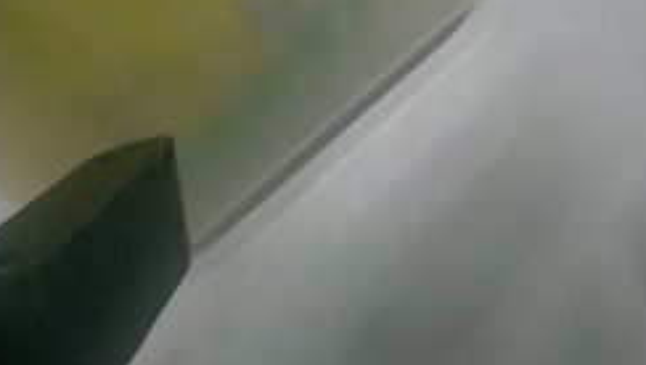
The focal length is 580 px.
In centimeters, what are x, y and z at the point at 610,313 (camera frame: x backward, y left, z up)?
(-10.8, -5.7, -2.6)

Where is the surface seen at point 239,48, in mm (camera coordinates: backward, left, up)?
(-115, 16, 26)

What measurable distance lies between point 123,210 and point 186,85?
1.55 inches

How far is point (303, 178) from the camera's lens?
0.148m

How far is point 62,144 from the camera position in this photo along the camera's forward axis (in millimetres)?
104

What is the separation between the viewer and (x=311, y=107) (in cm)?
14.0

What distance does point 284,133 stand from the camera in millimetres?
140

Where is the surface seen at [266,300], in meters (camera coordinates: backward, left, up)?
(-0.132, 0.012, -0.027)

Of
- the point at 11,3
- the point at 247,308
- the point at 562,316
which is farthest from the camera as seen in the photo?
the point at 247,308

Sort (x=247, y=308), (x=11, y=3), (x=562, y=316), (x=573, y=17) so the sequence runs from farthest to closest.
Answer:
(x=573, y=17) > (x=247, y=308) > (x=562, y=316) > (x=11, y=3)

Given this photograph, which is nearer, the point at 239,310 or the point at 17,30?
the point at 17,30

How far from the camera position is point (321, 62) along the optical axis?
0.436ft

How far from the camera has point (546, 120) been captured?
0.137m

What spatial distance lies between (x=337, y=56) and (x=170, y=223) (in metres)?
0.062

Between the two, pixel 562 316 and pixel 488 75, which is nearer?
pixel 562 316

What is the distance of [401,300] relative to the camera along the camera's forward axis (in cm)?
12.3

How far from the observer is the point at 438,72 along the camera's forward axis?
0.155 m

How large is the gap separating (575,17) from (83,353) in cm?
14.5

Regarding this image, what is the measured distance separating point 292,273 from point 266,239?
0.012 m

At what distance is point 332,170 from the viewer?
0.147 m

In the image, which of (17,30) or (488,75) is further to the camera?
(488,75)

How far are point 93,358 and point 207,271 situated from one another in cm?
6.9

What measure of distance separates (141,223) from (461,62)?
103mm
